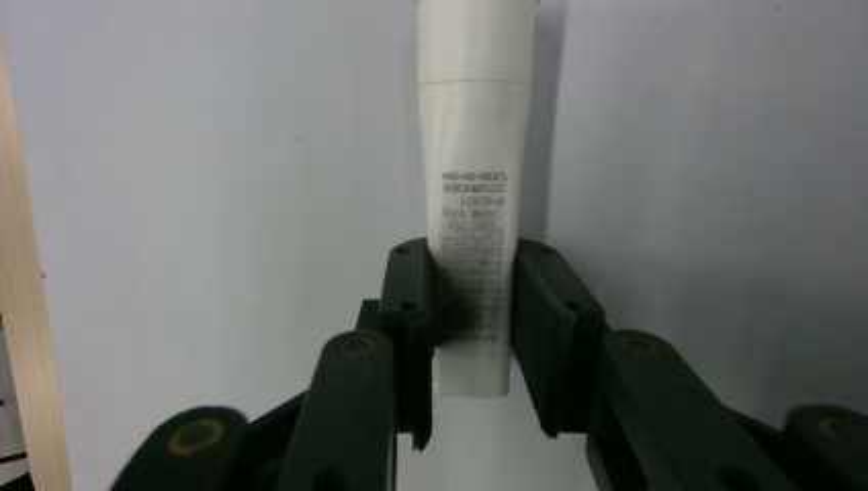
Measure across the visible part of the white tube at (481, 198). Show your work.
Actual size ≈ 1.8 cm
Endpoints: (426, 198), (518, 198)
Apparent size = 518 - 426 = 92 px
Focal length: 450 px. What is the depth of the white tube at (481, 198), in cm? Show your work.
Depth = focal length · actual size / apparent size = 450 · 1.8 / 92 = 8.8 cm
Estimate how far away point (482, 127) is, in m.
0.08
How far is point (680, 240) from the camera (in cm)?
9.9
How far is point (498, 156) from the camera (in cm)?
8.5
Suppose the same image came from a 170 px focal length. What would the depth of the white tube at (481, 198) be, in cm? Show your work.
Depth = focal length · actual size / apparent size = 170 · 1.8 / 92 = 3.3 cm
